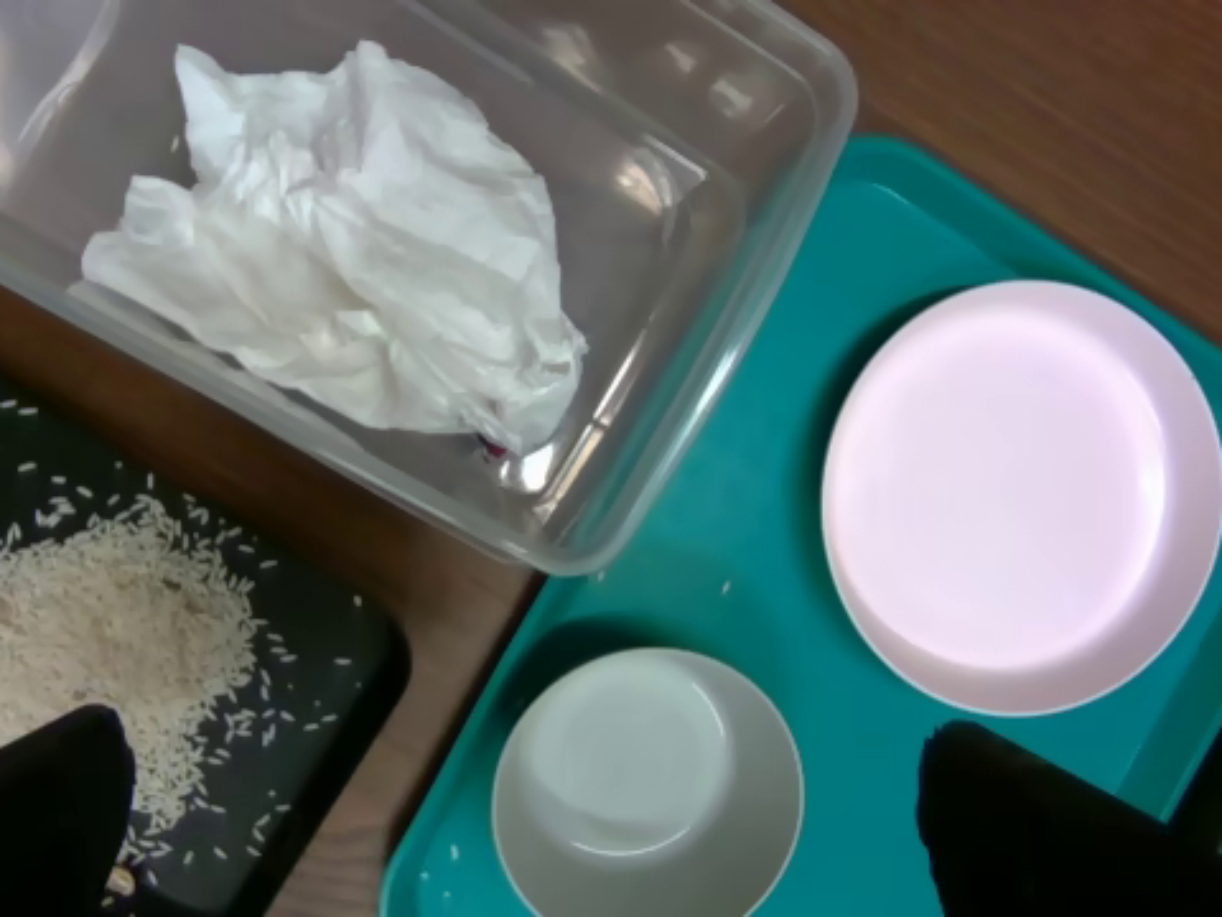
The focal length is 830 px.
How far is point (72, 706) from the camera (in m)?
0.330
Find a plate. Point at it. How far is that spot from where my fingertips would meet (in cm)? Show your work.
Where the fingertips would meet: at (521, 754), depth: about 9.5 cm
Plate: at (1022, 480), depth: about 37.3 cm
Forward = object depth - fingertip depth = 37.3 - 9.5 = 27.8 cm
Right of the fingertips: about 22.5 cm
Down from the fingertips: about -2.5 cm
Straight-line distance = sqrt(forward^2 + right^2 + down^2) = sqrt(27.8^2 + 22.5^2 + (-2.5)^2) = 35.9 cm
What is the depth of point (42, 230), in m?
0.326
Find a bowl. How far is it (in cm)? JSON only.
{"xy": [647, 785], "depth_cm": 35.7}
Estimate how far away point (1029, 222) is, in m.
0.373
